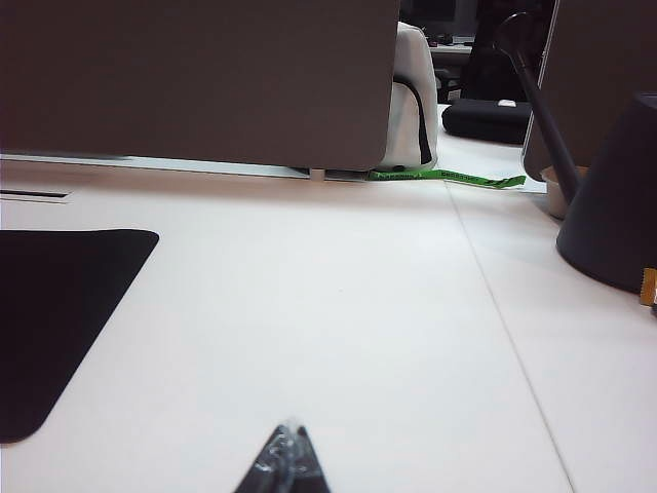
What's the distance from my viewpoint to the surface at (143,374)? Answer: roughly 0.332 m
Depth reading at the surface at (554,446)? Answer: roughly 0.291 m
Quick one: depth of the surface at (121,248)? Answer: roughly 0.493 m
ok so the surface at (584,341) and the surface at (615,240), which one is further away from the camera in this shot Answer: the surface at (615,240)
